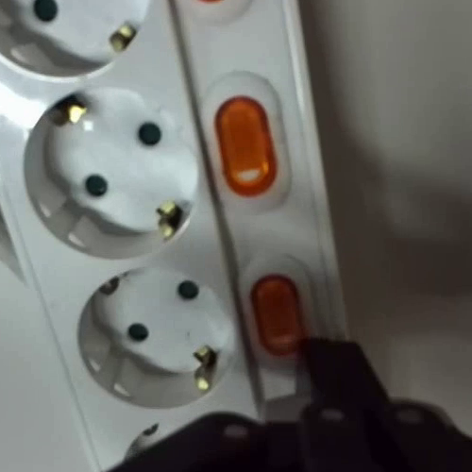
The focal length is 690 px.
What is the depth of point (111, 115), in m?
0.159
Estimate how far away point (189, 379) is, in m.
0.183
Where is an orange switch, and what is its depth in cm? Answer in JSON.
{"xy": [278, 316], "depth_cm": 17.0}
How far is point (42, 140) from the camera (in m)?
0.159
